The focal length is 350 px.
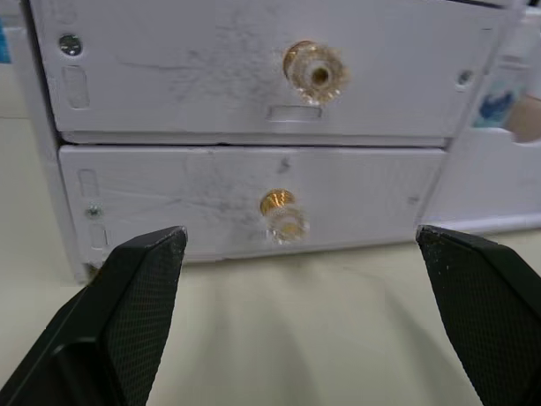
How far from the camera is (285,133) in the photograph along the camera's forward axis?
123mm

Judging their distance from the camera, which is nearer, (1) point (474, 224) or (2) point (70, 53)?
(2) point (70, 53)

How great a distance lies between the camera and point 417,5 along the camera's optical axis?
0.113 m

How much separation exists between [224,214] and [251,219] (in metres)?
0.011

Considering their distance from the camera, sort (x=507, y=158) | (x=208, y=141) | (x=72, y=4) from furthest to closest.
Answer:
(x=507, y=158), (x=208, y=141), (x=72, y=4)

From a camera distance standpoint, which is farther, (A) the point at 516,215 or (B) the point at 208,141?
(A) the point at 516,215

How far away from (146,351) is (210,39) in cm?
8.4

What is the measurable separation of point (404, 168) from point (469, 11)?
0.201 ft

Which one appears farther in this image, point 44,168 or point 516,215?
point 516,215

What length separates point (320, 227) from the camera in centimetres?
15.4

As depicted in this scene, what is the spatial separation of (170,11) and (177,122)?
32mm

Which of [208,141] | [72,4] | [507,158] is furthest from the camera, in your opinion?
[507,158]

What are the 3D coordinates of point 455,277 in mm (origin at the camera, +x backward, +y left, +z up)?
(-82, -44, -18)

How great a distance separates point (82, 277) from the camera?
0.441 ft

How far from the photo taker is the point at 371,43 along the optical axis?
0.115 meters

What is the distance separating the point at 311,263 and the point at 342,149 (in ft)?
0.214

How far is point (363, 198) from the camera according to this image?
153 mm

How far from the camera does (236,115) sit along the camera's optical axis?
11.5 cm

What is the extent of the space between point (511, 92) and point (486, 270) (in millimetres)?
152

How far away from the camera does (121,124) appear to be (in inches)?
4.17

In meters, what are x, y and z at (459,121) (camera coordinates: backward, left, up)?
(-0.146, -0.080, 0.035)

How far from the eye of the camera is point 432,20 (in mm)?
117

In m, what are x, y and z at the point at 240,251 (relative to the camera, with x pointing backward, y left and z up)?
(-0.148, 0.013, -0.021)
